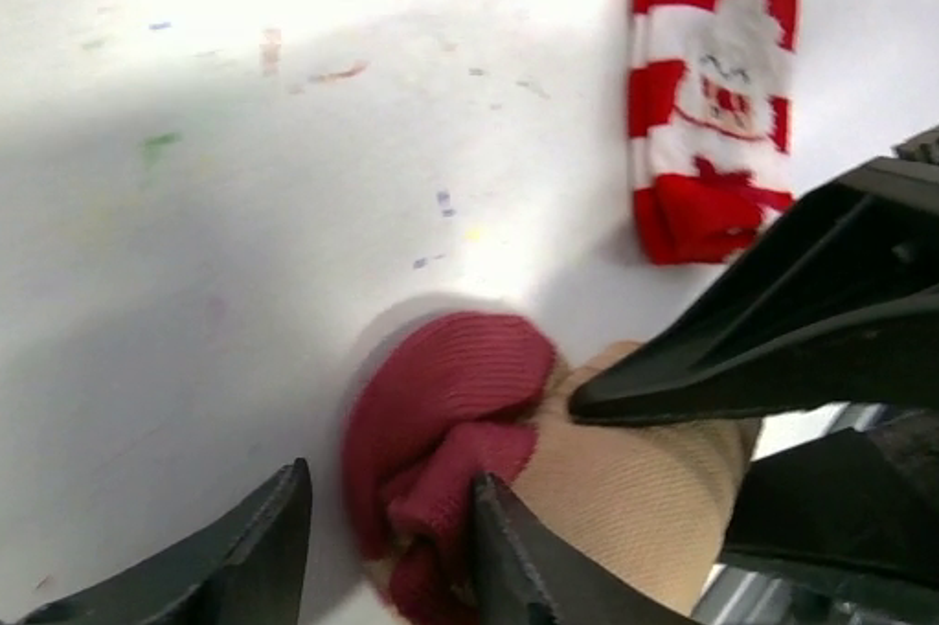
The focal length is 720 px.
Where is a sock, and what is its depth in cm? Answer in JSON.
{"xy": [467, 401], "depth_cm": 16.2}
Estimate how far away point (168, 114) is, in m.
0.127
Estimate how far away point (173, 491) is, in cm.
13.6
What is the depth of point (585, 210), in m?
0.206
